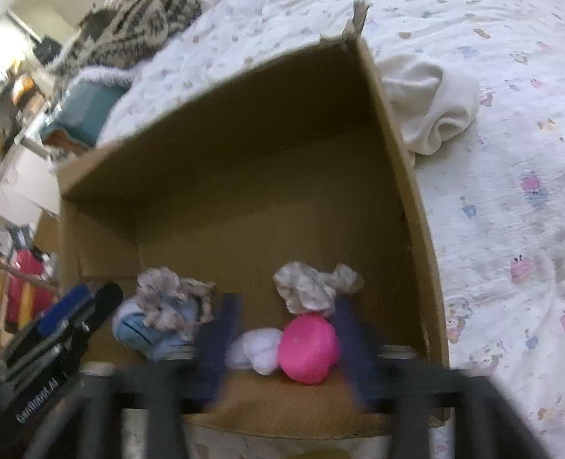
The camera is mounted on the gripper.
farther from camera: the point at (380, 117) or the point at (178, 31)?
The point at (178, 31).
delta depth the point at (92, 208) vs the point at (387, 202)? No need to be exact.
0.05 m.
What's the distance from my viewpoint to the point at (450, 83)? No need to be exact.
0.17 m.
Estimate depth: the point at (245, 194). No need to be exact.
0.24 m.
